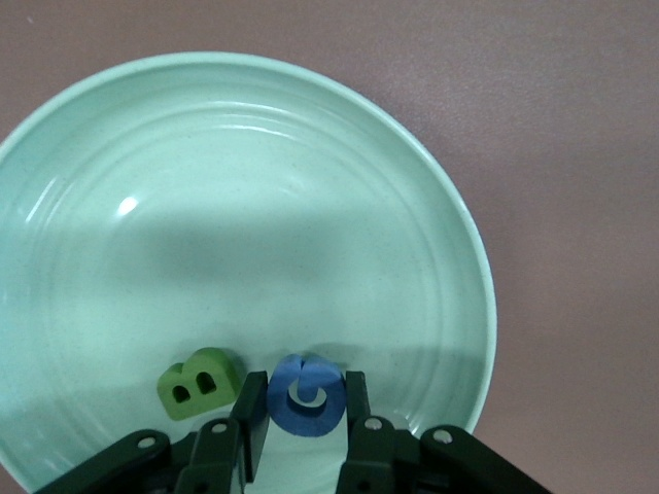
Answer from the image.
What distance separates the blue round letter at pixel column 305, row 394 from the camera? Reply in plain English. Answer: Its depth is about 14.8 cm.
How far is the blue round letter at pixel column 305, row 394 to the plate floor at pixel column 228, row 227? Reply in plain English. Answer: Close to 7.1 cm.
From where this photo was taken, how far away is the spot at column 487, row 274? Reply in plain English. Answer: About 13.5 cm.
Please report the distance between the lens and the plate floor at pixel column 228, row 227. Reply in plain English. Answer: 15.8 cm, roughly.
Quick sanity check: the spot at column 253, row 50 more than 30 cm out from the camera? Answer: nope
